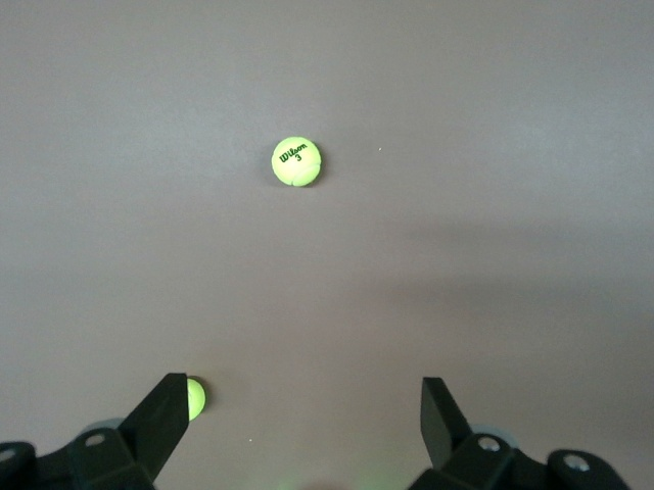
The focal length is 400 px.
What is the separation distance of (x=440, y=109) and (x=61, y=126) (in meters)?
0.562

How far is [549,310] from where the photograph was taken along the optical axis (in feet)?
2.030

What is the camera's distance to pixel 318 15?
1.807ft

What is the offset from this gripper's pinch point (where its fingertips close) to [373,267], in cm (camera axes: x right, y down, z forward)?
(7.7, -3.4, 44.9)

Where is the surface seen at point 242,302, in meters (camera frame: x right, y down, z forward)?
(-0.139, 0.084, 0.628)

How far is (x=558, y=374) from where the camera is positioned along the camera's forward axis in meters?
0.635

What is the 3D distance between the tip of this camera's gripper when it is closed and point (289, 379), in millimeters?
511

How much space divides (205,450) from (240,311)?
10.31 inches

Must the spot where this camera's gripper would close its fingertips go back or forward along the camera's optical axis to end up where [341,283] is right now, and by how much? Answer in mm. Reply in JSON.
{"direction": "forward", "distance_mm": 454}

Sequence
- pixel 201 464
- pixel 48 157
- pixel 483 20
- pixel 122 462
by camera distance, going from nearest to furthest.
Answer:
pixel 122 462 < pixel 483 20 < pixel 48 157 < pixel 201 464

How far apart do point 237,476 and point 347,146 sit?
0.587 meters

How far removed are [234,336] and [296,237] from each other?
7.56 inches

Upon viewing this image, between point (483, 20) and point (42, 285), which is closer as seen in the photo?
point (483, 20)

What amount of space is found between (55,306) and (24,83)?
34.3 cm

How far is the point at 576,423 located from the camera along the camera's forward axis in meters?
0.648

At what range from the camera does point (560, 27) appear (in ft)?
1.792

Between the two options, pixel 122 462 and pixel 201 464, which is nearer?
pixel 122 462

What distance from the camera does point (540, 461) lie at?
0.623m

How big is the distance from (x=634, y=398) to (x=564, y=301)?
206mm

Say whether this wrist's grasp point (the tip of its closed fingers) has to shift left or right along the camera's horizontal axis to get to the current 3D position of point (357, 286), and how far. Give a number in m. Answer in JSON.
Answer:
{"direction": "right", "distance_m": 0.052}

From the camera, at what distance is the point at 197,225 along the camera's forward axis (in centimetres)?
60.8

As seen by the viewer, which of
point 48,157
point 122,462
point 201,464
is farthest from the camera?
point 201,464

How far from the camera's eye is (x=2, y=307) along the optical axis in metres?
0.640

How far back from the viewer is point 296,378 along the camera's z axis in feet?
2.126

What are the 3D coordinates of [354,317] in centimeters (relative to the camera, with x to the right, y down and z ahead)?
(3.8, 10.9, 62.7)

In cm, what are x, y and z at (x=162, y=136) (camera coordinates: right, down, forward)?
(-24.8, -16.8, 58.6)

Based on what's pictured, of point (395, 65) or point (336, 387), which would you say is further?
point (336, 387)
